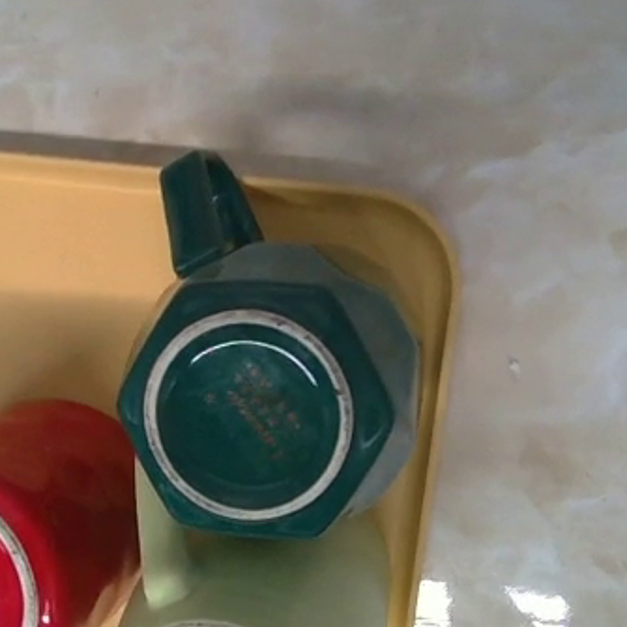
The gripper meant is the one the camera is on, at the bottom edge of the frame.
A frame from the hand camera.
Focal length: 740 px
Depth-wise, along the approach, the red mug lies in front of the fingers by 91 millimetres.
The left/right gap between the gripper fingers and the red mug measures 74 millimetres to the left.
